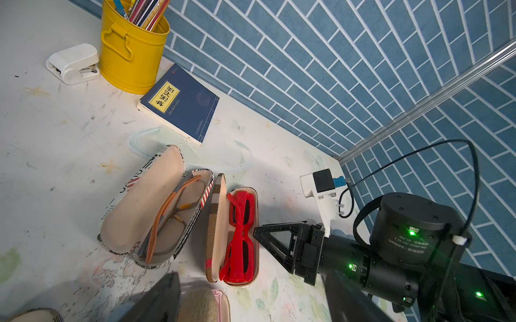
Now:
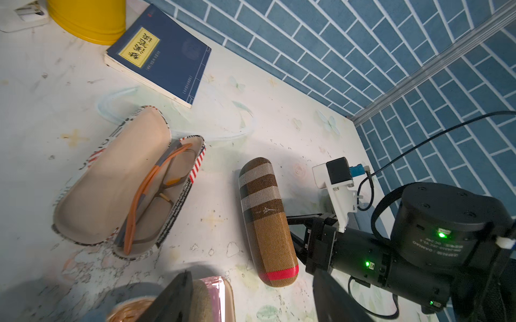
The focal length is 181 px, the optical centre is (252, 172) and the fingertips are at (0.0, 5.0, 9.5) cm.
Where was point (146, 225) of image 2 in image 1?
[162, 241]
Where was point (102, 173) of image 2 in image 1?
[133, 196]
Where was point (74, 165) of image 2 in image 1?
[115, 189]
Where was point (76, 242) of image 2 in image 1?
[110, 250]
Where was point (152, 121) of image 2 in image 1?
[172, 156]
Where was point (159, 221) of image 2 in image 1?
[174, 238]
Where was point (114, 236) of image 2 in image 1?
[136, 249]
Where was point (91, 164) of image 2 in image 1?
[129, 188]
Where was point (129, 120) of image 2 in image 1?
[158, 155]
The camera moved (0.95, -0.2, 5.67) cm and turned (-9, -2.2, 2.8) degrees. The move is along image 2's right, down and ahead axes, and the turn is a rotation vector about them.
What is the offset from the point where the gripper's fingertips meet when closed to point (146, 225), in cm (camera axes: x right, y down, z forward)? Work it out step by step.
In image 1: (162, 241)
Lens distortion: small
Corrected for the turn = (162, 241) rotated by (9, 2.2, -2.8) degrees = (177, 213)
Shift in x = 177 − 146 = 31 px
Pixels from centre = 177 − 252 = -75 px
Depth = (focal length × move right − pixels from centre × move ahead) ÷ shift = (181 × 0.95 − (-75) × 5.67) ÷ 31 = (171.95 − (-425.25)) ÷ 31 = 597.2 ÷ 31 = 19.3 cm
Right of the camera ≈ -11.3 cm
Down from the camera ≈ 5.3 cm
Offset = (right, down, depth) − fingertips = (-11.3, 5.3, 19.3) − (0.0, 5.0, 9.5) = (-11.3, 0.3, 9.8) cm
Would closing now pinch that exact spot? no
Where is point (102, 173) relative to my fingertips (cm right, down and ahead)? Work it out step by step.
In image 1: (133, 196)
Lens distortion: small
Corrected for the turn = (133, 196) rotated by (9, 2.2, -2.8) degrees = (144, 173)
Shift in x = 144 − 102 = 42 px
Pixels from centre = 144 − 252 = -108 px
Depth = (focal length × move right − pixels from centre × move ahead) ÷ shift = (181 × 0.95 − (-108) × 5.67) ÷ 42 = (171.95 − (-612.36)) ÷ 42 = 784.31 ÷ 42 = 18.7 cm
Right of the camera = (x − centre x) × depth ÷ focal length = (102 − 252) × 18.7 ÷ 181 = -15.5 cm
Down from the camera = (y − centre y) × depth ÷ focal length = (173 − 172) × 18.7 ÷ 181 = 0.1 cm
Offset = (right, down, depth) − fingertips = (-15.5, 0.1, 18.7) − (0.0, 5.0, 9.5) = (-15.5, -4.9, 9.2) cm
Would closing now pinch that exact spot? no
